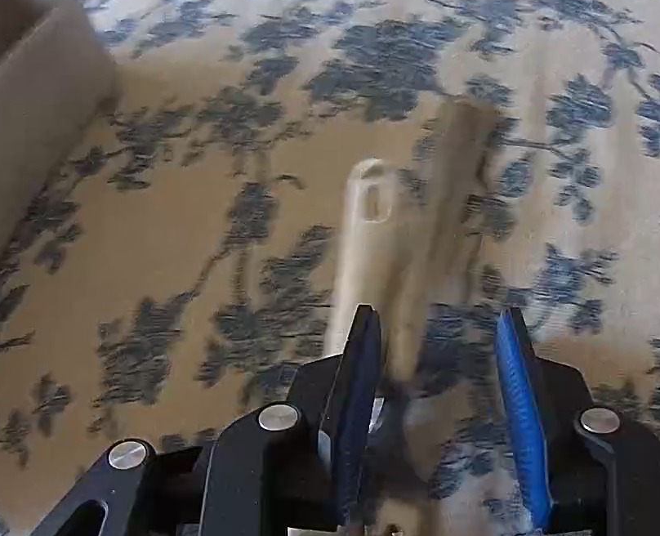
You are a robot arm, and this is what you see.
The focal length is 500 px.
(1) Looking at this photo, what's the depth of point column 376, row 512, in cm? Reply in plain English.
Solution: Point column 376, row 512 appears at a camera distance of 11 cm.
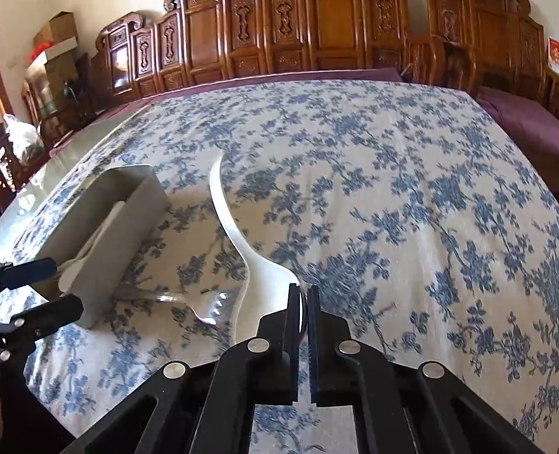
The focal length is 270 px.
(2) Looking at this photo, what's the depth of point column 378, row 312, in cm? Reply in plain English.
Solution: Point column 378, row 312 appears at a camera distance of 19 cm.
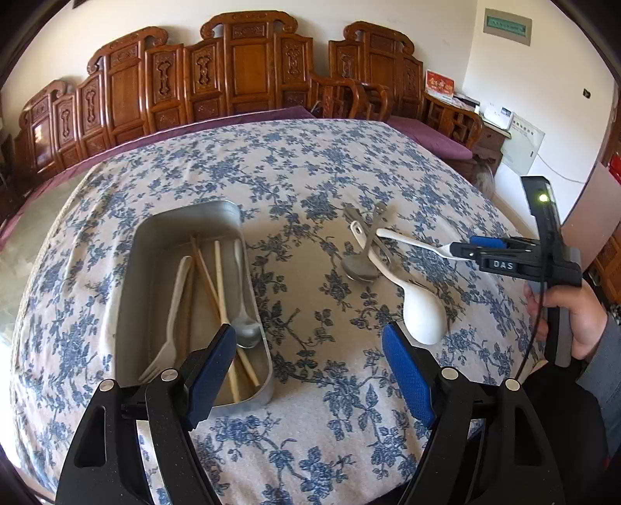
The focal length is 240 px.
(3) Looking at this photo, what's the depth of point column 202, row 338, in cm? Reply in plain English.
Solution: Point column 202, row 338 appears at a camera distance of 20 cm.
